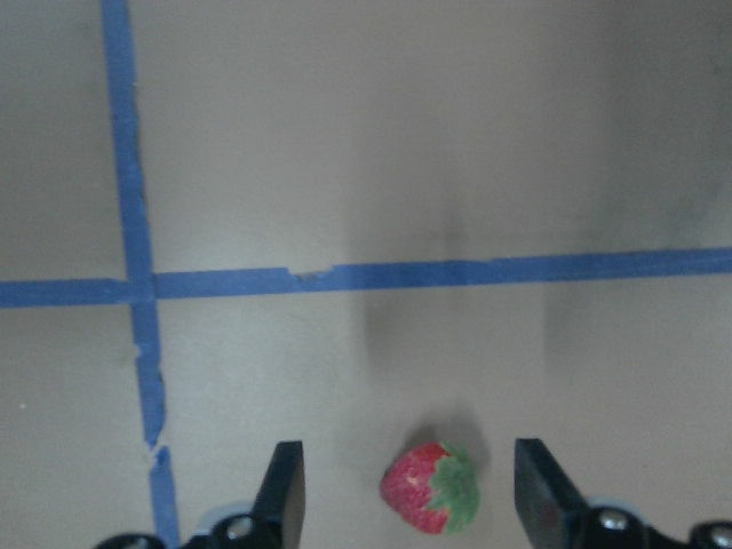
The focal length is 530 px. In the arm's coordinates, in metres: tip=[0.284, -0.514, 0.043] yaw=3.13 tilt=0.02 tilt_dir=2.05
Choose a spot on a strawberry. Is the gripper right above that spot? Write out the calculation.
Strawberry: at (430, 486)
Going straight down, the gripper lands at: (398, 409)
Error right in the picture ≈ 0.009 m
Error up in the picture ≈ -0.017 m
Picture right, in the arm's axes = (cos(yaw), sin(yaw)) = (cos(3.13), sin(3.13)) = (-1.000, 0.012)
Picture up, in the arm's axes = (-sin(yaw), cos(yaw)) = (-0.012, -1.000)
Move = error right × picture right + error up × picture up = 0.009 × (-1.000, 0.012) + (-0.017) × (-0.012, -1.000) = (-0.009, 0.017) m
New position = tip + move = (0.284, -0.514) + (-0.009, 0.017) = (0.275, -0.497) m
Distance to move = √((-0.009)² + 0.017²) = 0.019 m
Lined up (within 0.02 m)? 0.019 < 0.02, so yes
